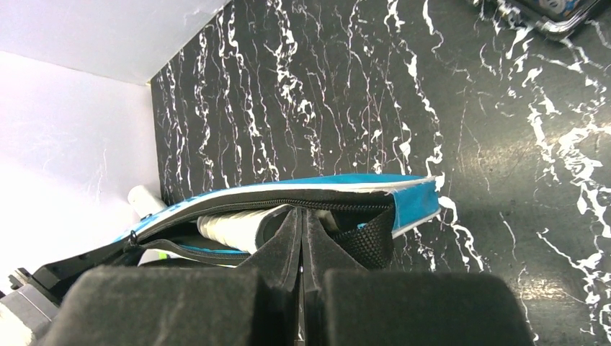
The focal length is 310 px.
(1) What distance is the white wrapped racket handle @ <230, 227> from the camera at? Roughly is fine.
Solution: 19cm
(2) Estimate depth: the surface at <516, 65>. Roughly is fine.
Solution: 34cm
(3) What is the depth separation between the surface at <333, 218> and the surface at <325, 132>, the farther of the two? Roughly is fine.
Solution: 36cm
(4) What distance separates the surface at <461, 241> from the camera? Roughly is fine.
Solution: 37cm
